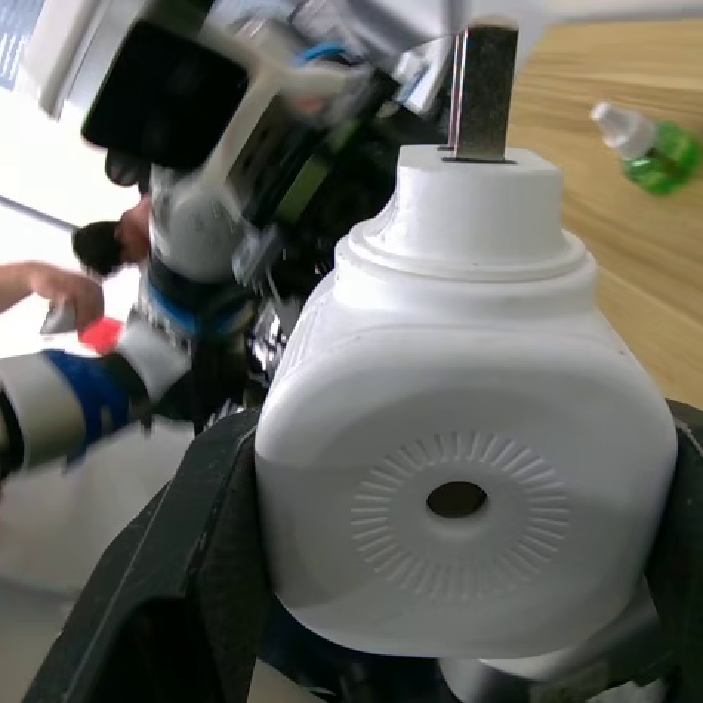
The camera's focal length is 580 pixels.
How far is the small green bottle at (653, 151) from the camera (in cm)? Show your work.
Real size ≈ 8.0 cm
Edge pixels: (593, 108), (689, 178)
Size in the image = √((689 - 593)² + (178 - 108)²) = 119 px
Depth = focal length × real size / size in the image = 580 × 8.0 / 119 = 39.0 cm
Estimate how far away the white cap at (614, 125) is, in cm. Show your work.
Real size ≈ 4.6 cm
Edge pixels: (593, 112), (650, 148)
Size in the image = √((650 - 593)² + (148 - 112)²) = 67 px
Depth = focal length × real size / size in the image = 580 × 4.6 / 67 = 39.8 cm
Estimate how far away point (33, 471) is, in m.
0.295
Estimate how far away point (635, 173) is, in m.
0.400
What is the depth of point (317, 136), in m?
0.177
